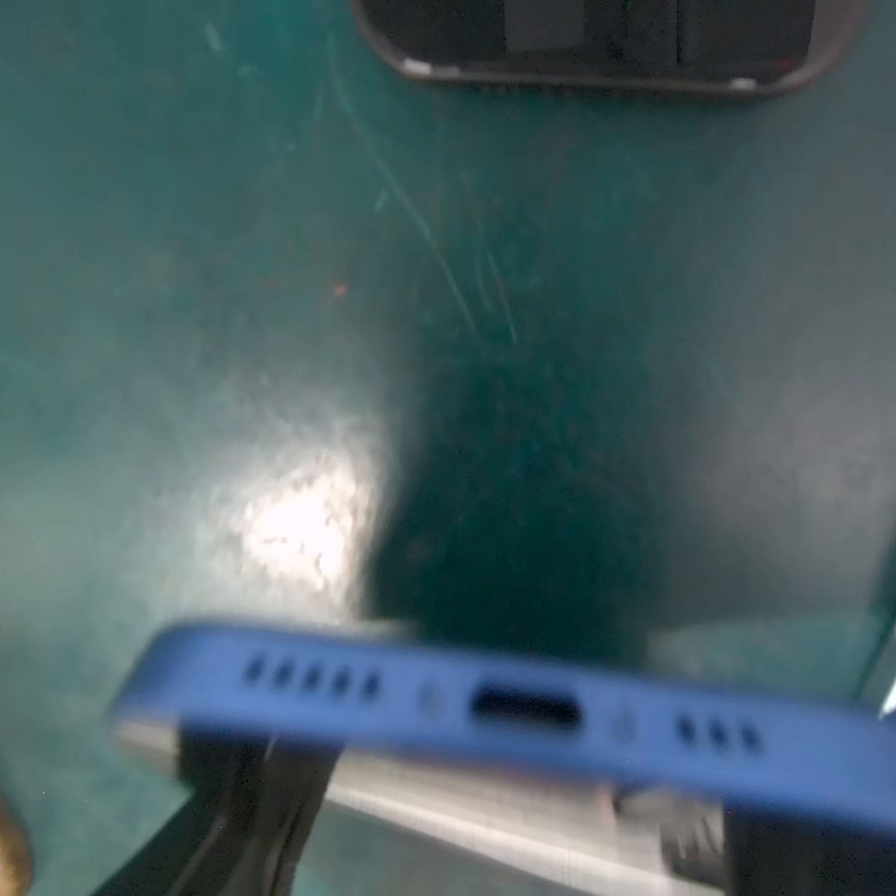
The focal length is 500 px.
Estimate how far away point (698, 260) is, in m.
0.087
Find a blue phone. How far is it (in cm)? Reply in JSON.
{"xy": [791, 760], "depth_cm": 6.4}
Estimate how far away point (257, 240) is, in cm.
8.7
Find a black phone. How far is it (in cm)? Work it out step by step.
Pixel: (721, 48)
Edges: (373, 48), (845, 48)
Span in the image = 845 - 373 = 472 px
Physical span ~ 7.2 cm
Depth = focal length * physical span / span in the image = 500 * 7.2 / 472 = 7.6 cm
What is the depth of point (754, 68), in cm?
7.6
